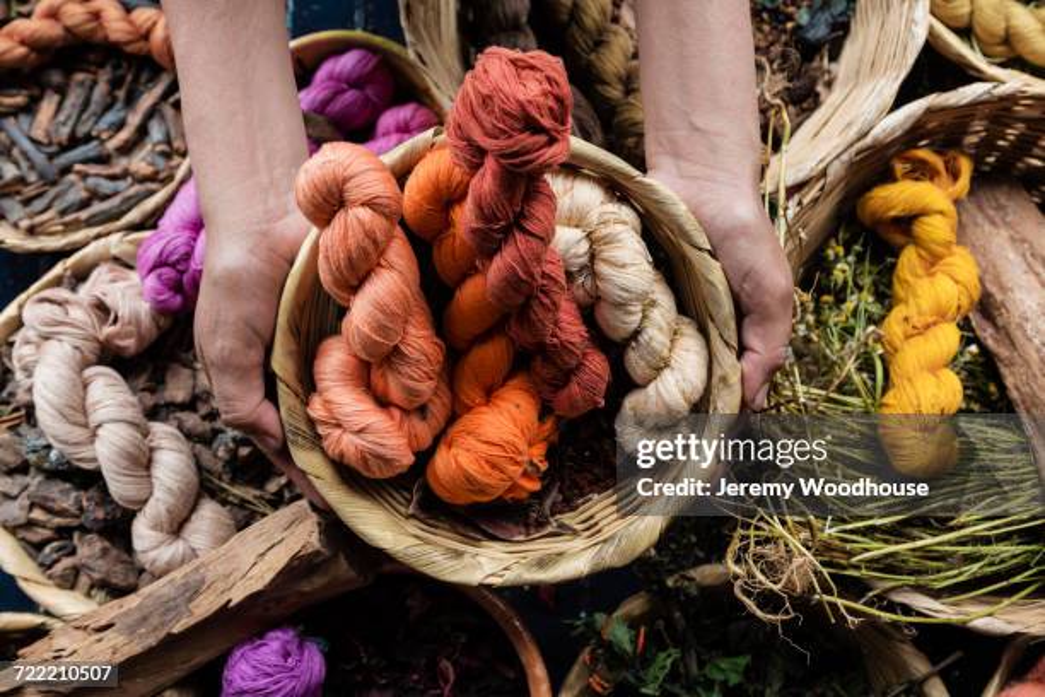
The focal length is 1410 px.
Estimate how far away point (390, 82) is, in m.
1.233
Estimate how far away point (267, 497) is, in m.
1.209
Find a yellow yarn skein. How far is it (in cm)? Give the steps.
Pixel: (922, 303)
Opposite edges: (922, 149), (922, 474)
Span in pixels = 474 − 149 = 325 px
Real span ≈ 27.0 cm
Distance from the camera = focal length × real span / span in pixels = 1410 × 27.0 / 325 = 117.1 cm
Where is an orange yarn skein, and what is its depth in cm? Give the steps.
Pixel: (519, 222)
Opposite edges: (496, 48), (560, 414)
Span in pixels = √((560 − 496)² + (414 − 48)²) = 372 px
Real span ≈ 23.7 cm
Distance from the camera = focal length × real span / span in pixels = 1410 × 23.7 / 372 = 89.8 cm
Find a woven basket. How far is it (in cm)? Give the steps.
Pixel: (586, 520)
Opposite edges: (333, 506), (723, 277)
Span in pixels = √((723 − 333)² + (506 − 277)²) = 452 px
Real span ≈ 31.9 cm
Distance from the camera = focal length × real span / span in pixels = 1410 × 31.9 / 452 = 99.5 cm
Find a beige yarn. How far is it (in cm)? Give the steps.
Pixel: (115, 414)
Opposite edges: (57, 291), (186, 561)
Span in pixels = √((186 − 57)² + (561 − 291)²) = 299 px
Real span ≈ 24.6 cm
Distance from the camera = focal length × real span / span in pixels = 1410 × 24.6 / 299 = 116.0 cm
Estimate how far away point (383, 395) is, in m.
0.989
